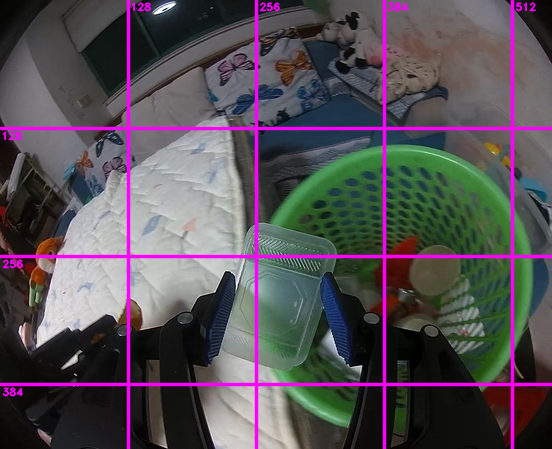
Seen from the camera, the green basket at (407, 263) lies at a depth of 28.9 centimetres.
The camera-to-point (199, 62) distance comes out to 131.7 centimetres.
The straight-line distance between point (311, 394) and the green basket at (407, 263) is 25.7 centimetres.
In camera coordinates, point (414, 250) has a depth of 28.3 centimetres.
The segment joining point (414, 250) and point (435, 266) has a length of 6.2 centimetres.
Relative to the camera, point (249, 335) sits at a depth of 11.9 centimetres.
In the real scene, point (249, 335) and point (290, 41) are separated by 120.5 centimetres, point to point.
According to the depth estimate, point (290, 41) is 79.0 centimetres from the camera.
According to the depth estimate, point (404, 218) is 27.1 centimetres from the camera.
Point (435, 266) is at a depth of 22.3 centimetres.
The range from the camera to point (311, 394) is 11.9 centimetres.
